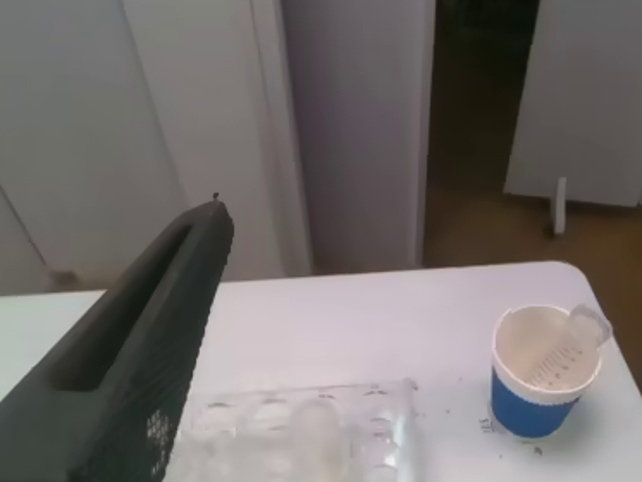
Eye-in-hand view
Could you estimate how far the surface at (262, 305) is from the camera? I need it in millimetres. 544 millimetres
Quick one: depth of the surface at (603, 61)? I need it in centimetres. 128.7 centimetres
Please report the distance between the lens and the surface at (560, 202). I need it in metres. 1.520 metres
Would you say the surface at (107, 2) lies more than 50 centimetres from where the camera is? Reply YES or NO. YES
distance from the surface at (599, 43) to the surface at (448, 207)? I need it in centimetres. 62.4 centimetres
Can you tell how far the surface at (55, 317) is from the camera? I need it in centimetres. 55.6 centimetres
